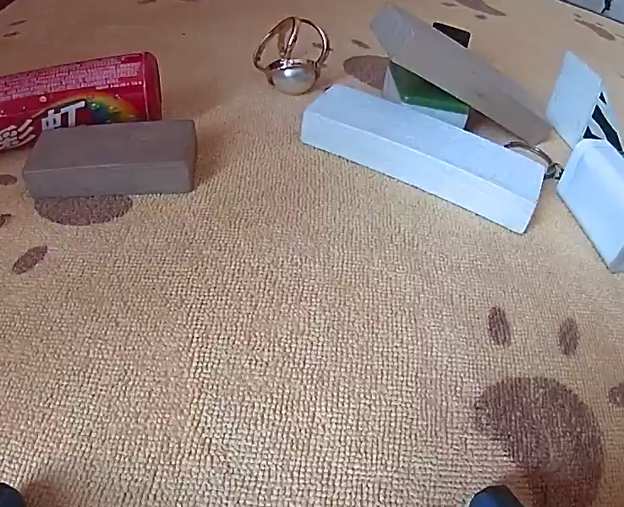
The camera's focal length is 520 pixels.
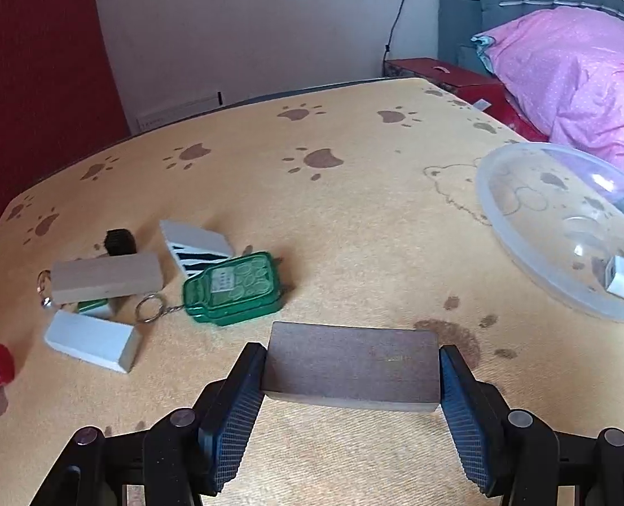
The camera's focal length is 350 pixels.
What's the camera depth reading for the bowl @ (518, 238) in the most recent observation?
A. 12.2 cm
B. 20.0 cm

B.

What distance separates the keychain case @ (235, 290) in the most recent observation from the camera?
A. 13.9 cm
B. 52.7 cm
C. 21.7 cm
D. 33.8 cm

C.

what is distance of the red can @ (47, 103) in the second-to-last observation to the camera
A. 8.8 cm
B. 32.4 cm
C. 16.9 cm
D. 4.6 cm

C.

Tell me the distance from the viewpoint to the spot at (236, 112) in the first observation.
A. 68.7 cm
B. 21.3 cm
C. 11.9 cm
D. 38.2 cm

B.

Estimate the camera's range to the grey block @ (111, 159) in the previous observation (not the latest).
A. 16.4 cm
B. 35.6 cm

A.

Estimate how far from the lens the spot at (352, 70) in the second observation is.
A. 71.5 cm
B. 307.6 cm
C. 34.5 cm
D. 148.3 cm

D.

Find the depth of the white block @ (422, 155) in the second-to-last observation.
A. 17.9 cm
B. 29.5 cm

A.

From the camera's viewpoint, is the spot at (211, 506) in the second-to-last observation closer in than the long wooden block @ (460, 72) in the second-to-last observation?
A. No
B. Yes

B.

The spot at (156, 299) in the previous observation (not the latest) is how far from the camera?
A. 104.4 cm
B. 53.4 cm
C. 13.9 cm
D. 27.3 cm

C.

